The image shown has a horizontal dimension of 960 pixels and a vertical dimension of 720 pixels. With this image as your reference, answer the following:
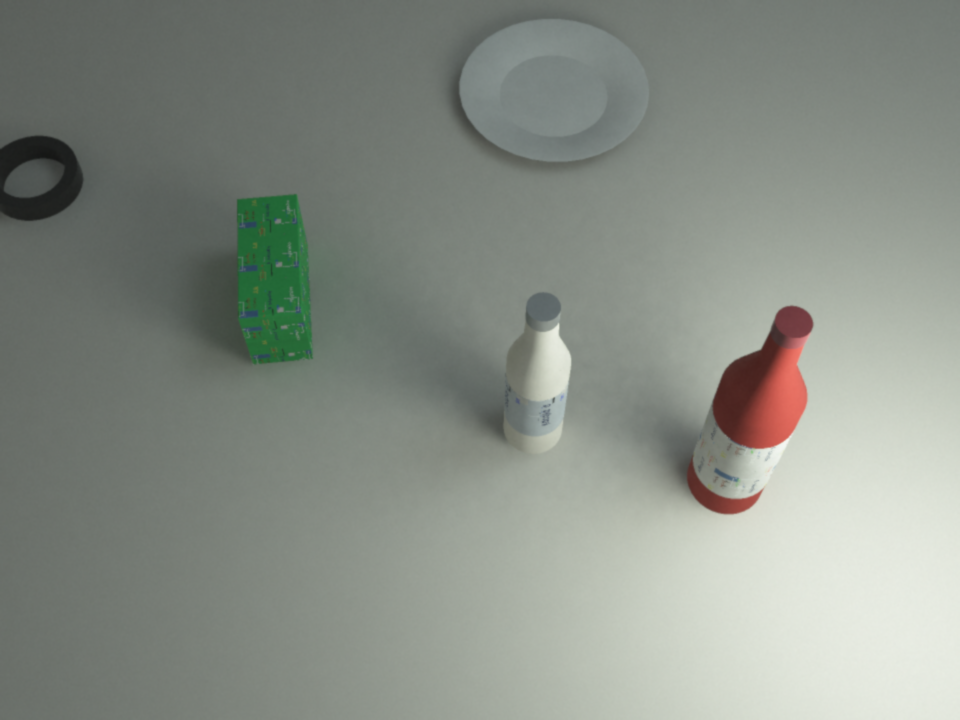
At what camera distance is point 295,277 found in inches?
47.28

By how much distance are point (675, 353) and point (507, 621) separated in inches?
13.56

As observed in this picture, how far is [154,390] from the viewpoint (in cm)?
124.2

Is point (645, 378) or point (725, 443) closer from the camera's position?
point (725, 443)

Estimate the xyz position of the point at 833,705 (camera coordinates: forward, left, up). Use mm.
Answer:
(1082, -322, -314)

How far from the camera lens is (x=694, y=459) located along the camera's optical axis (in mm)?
1152

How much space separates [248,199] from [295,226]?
63 millimetres

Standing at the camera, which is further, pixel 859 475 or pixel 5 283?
pixel 5 283

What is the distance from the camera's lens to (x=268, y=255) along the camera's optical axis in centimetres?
121.4

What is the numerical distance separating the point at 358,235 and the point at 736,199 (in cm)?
43.5

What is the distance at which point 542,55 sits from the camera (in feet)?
4.833

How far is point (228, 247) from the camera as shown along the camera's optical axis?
1333 millimetres

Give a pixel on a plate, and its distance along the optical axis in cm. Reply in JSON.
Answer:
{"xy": [554, 90], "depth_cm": 144.5}

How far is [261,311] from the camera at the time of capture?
1.181 metres

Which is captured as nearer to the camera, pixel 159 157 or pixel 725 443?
pixel 725 443

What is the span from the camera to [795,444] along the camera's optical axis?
1.212m

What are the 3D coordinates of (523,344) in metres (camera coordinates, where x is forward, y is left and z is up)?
(1.066, -0.039, 0.014)

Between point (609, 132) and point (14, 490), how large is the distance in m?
0.765
